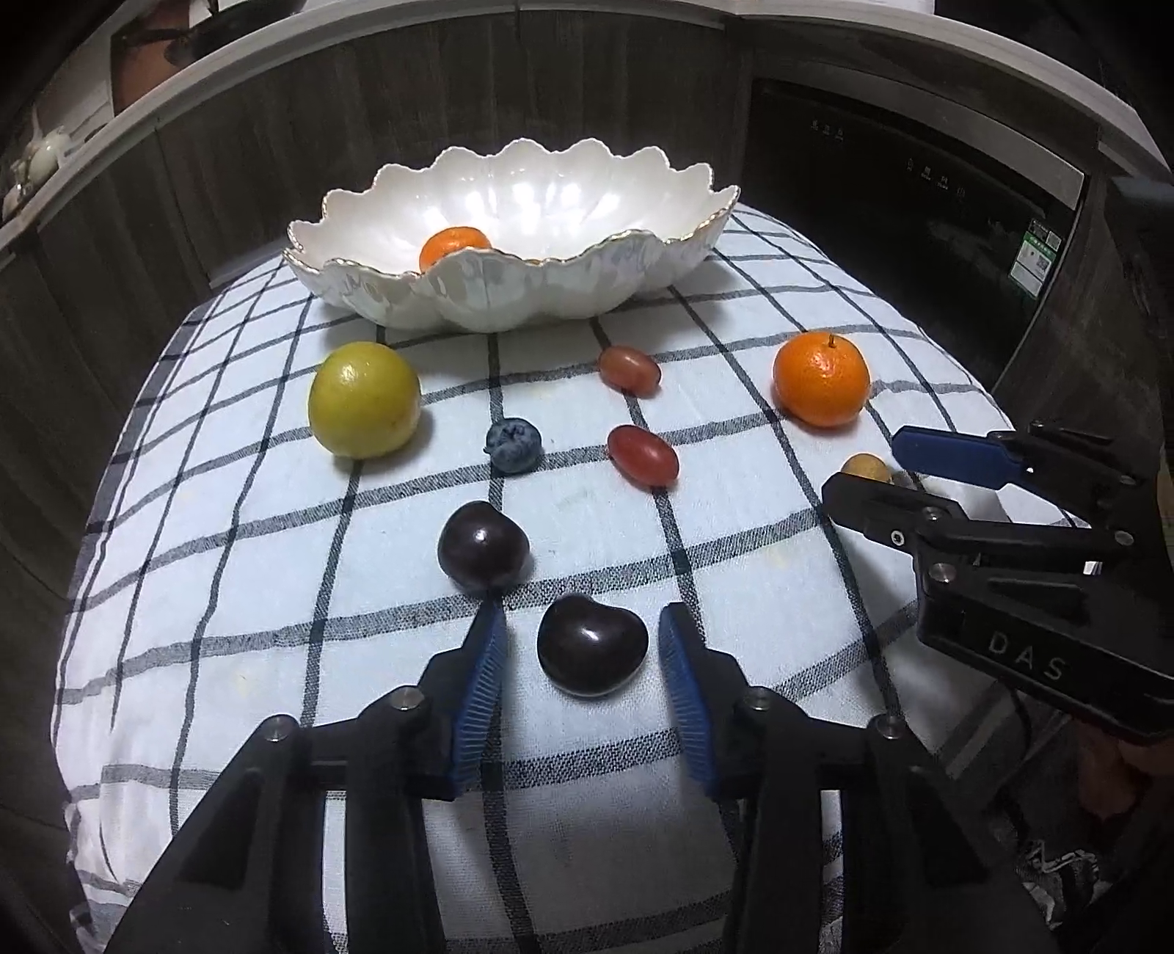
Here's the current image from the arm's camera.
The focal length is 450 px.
Find the true width of the dark cherry.
2.8 cm
For this image, determine the depth of the dark cherry.
10.7 cm
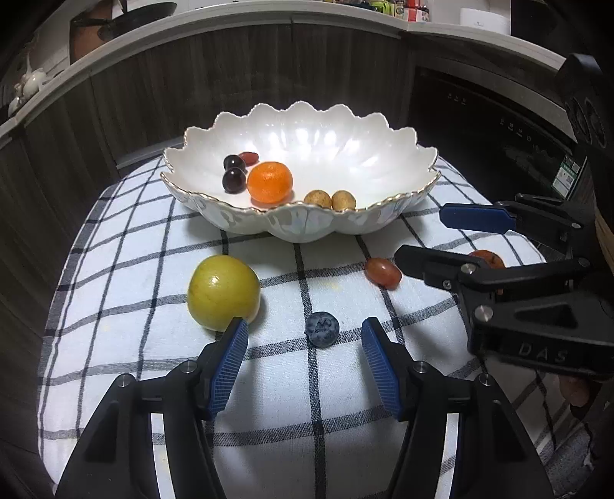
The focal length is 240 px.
Find the true width of the blueberry.
2.1 cm
For this image, determine the depth of the white scalloped bowl.
15.0 cm
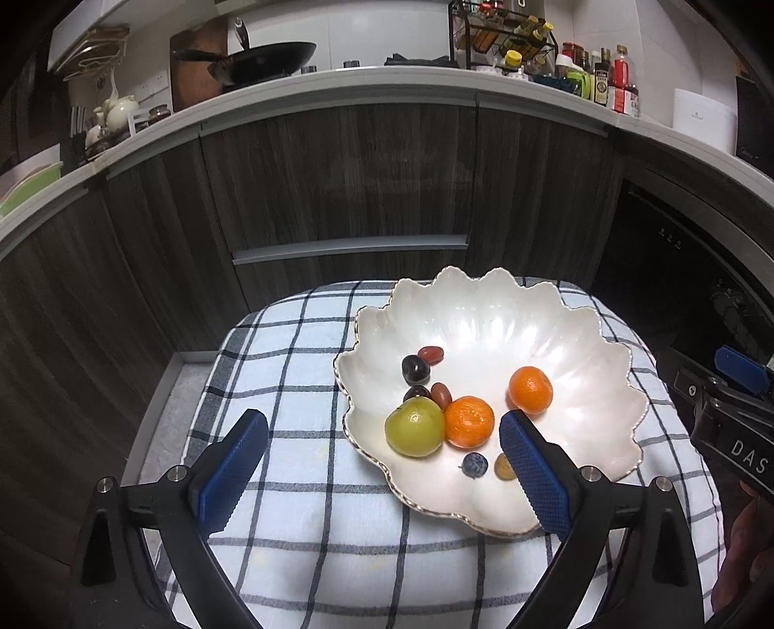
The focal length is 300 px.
For this image, determine the depth of the white scalloped bowl.
32.9 cm
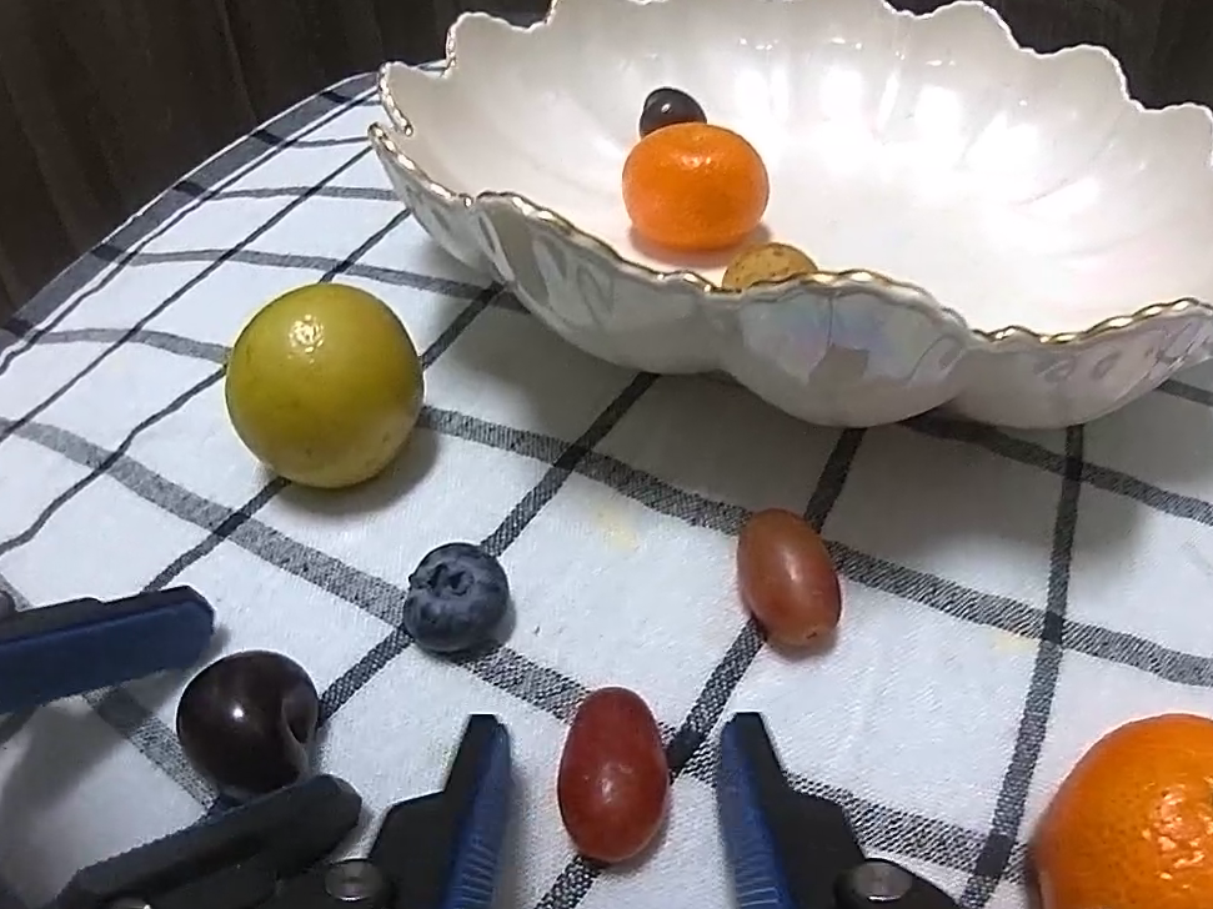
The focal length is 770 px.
For this image, determine the depth of the dark plum.
11.8 cm
